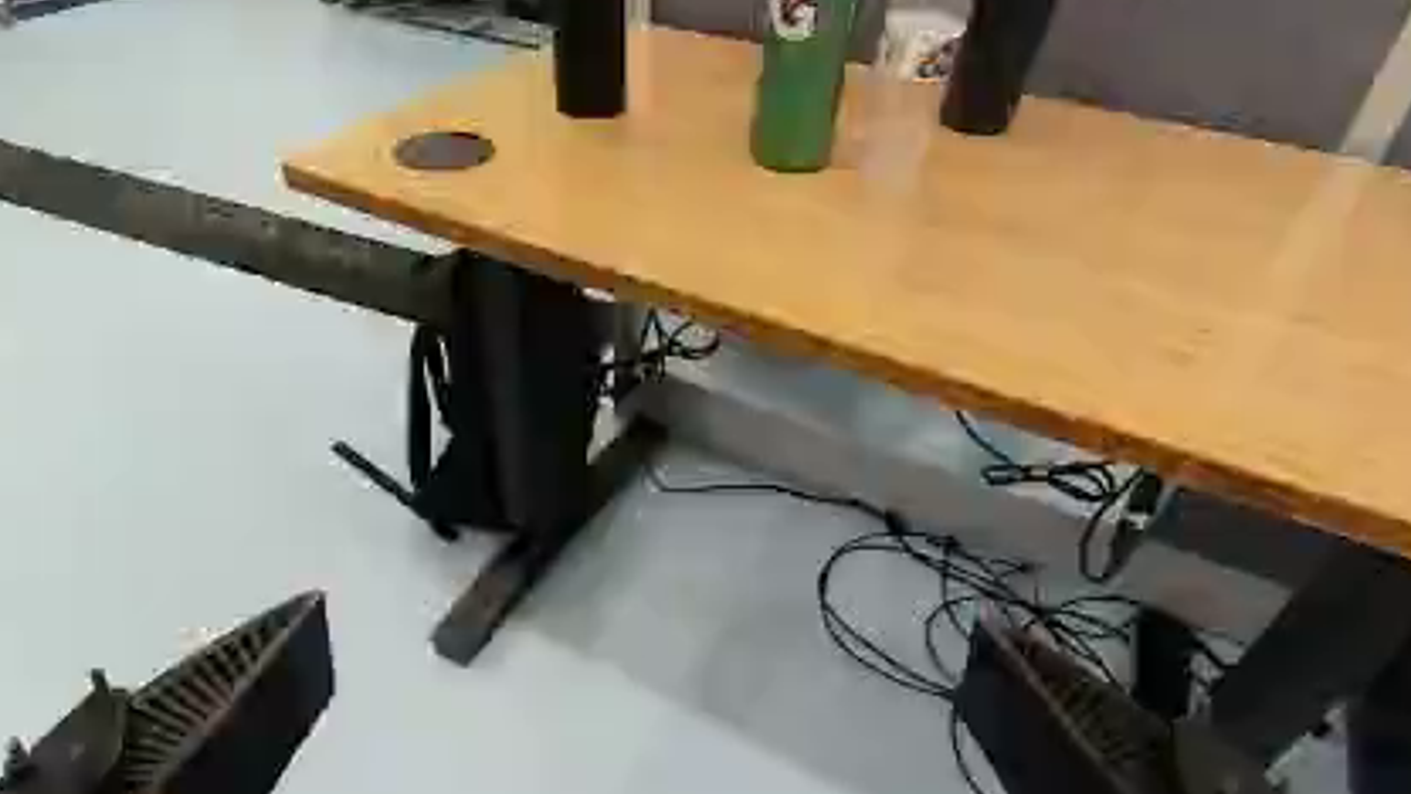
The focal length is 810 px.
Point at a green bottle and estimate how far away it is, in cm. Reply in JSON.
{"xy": [805, 55], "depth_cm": 65.3}
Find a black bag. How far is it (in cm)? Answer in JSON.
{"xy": [513, 395], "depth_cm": 103.2}
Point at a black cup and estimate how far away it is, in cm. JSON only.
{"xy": [1012, 39], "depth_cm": 73.8}
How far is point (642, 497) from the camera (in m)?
1.312
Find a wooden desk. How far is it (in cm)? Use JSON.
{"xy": [1158, 296], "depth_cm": 58.0}
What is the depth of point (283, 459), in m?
1.361
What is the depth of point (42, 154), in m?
2.327
